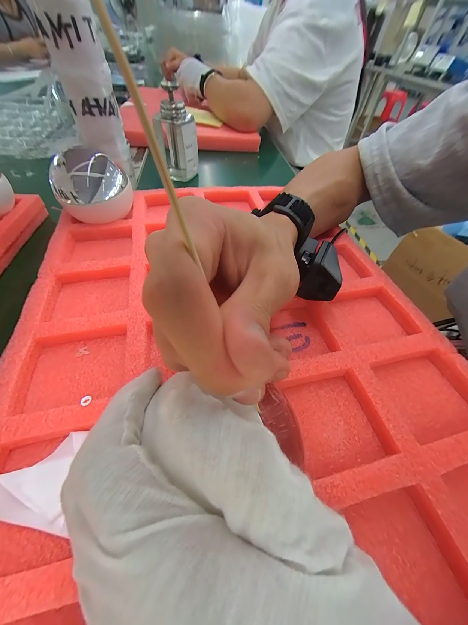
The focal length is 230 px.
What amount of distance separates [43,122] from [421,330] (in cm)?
84.3

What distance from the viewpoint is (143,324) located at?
0.580 ft

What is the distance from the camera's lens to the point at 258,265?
101 millimetres

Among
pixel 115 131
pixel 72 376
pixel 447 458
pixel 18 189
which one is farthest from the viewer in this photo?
pixel 18 189

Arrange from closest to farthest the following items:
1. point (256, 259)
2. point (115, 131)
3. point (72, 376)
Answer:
point (256, 259)
point (72, 376)
point (115, 131)

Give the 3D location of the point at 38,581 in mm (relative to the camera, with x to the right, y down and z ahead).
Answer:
(-83, 113, 96)

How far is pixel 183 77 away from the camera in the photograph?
0.604m

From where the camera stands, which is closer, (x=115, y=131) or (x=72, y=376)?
(x=72, y=376)

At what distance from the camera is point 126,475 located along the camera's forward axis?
0.066 m

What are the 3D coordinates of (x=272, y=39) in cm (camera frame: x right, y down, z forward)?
(7.7, -55.8, 45.7)

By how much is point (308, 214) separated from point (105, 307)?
188mm

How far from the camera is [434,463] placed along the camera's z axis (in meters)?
0.131

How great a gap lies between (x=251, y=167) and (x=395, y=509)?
61.0cm

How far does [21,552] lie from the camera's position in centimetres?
11.0

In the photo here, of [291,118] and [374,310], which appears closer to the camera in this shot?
[374,310]

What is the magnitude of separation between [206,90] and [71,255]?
620mm

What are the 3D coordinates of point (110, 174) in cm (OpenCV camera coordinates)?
(-13.5, -15.0, 24.6)

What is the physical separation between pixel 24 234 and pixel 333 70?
72.6 cm

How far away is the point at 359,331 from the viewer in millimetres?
203

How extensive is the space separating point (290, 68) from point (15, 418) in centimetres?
68.7

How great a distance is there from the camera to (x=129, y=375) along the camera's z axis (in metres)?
0.151

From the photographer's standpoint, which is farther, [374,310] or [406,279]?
[406,279]

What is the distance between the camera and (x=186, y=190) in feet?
1.023
